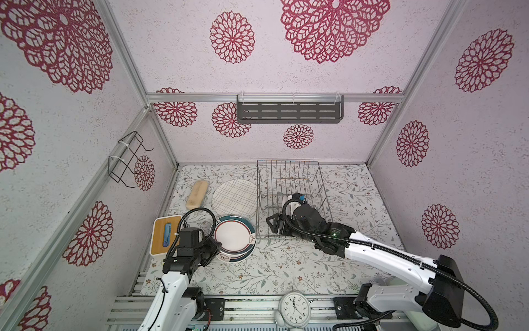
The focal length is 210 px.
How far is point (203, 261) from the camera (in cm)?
70.5
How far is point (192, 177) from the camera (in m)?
1.174
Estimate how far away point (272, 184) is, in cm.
111.3
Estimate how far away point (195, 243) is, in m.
0.666
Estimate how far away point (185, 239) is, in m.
0.641
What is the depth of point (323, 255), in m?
0.893
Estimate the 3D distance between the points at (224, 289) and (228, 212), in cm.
34.6
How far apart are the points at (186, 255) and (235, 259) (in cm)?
27.7
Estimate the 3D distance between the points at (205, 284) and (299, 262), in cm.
39.5
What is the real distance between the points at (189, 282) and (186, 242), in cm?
11.6
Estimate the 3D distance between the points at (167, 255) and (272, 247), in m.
0.444
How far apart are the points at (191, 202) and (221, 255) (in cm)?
31.3
